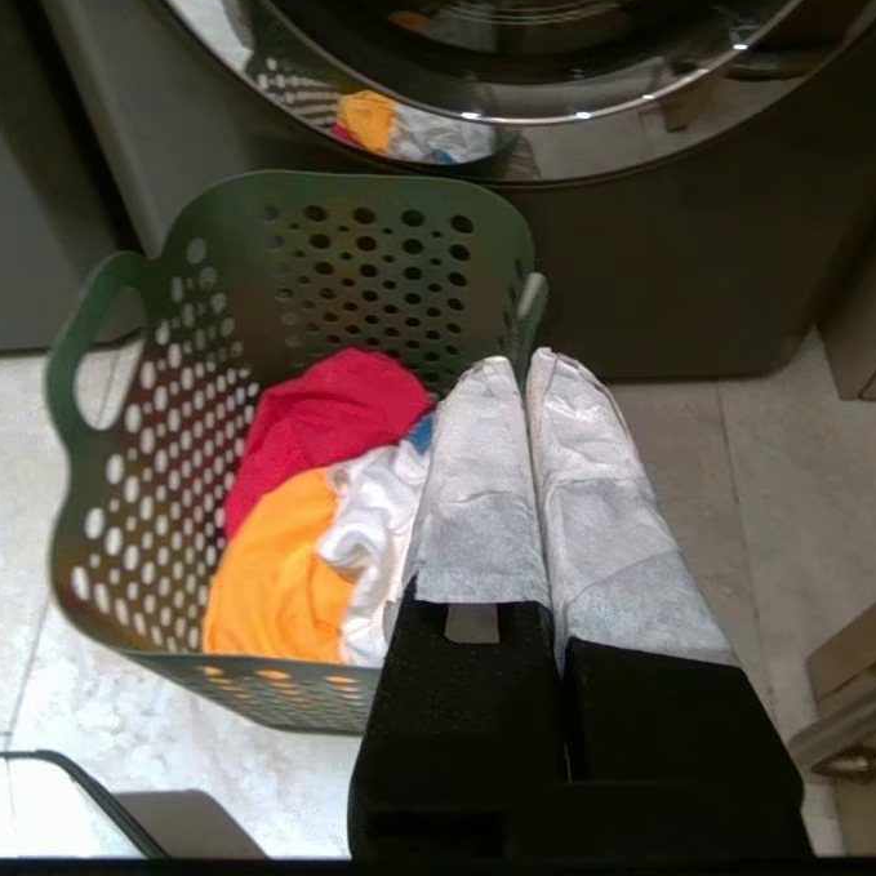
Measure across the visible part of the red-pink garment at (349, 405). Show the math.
Real size ≈ 17.9 cm
Edge pixels: (239, 469), (409, 371)
Size in pixels = √((409 - 239)² + (469 - 371)²) = 196 px
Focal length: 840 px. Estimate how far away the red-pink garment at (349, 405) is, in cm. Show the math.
Depth = focal length · real size / size in pixels = 840 · 17.9 / 196 = 76.7 cm
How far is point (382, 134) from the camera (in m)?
0.614
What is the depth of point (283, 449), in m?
0.763
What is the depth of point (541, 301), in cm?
52.5
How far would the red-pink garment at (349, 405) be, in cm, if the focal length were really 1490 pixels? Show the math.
Depth = focal length · real size / size in pixels = 1490 · 17.9 / 196 = 136.1 cm
